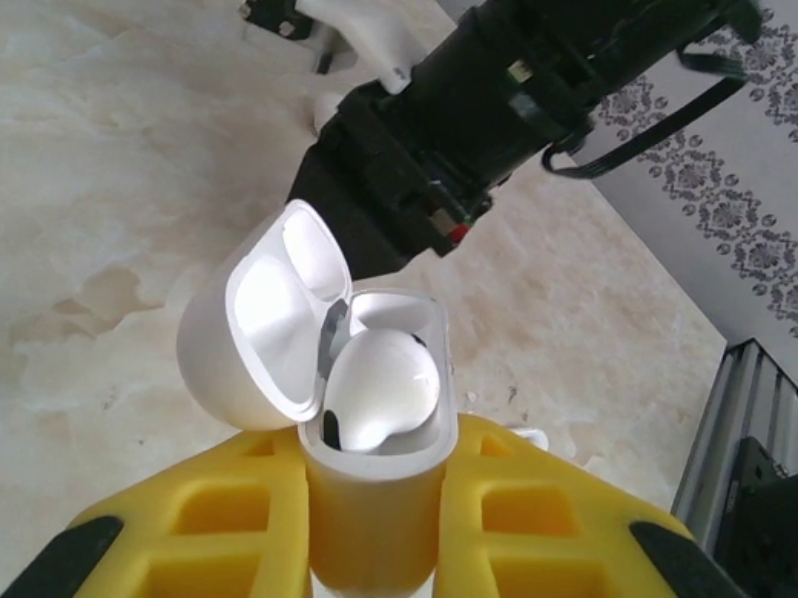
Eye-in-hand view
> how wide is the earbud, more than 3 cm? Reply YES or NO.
NO
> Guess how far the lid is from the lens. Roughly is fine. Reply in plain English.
From the viewpoint of this photo, the lid is 8 cm away.
